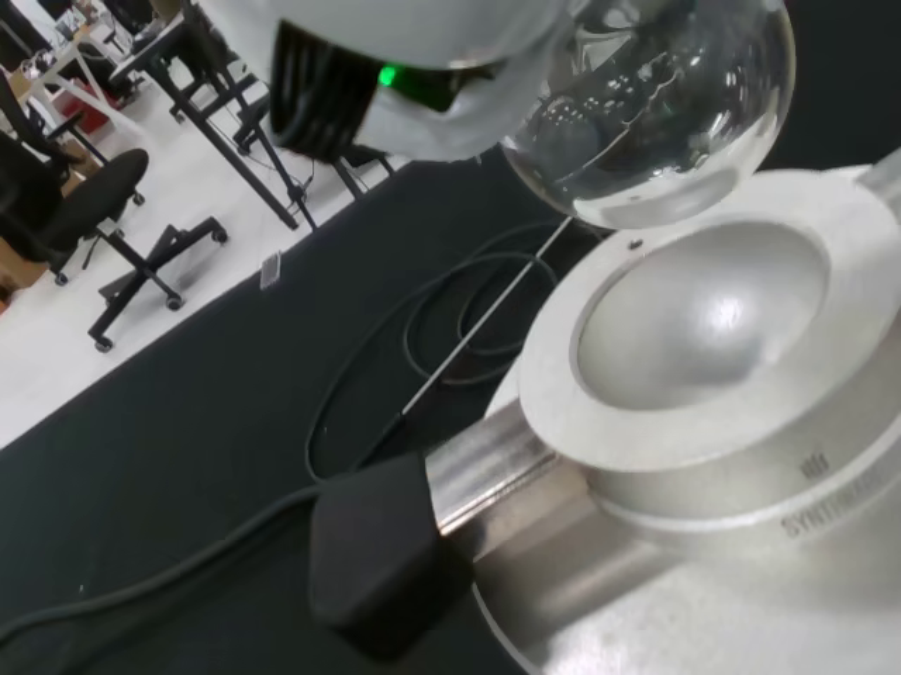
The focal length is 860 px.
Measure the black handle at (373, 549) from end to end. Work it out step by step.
Actual size ≈ 4.2 cm
Edge pixels: (343, 478), (413, 643)
Apparent size = √((413 − 343)² + (643 − 478)²) = 179 px
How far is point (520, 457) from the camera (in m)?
0.176
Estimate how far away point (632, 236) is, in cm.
19.8
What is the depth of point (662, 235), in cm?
19.1
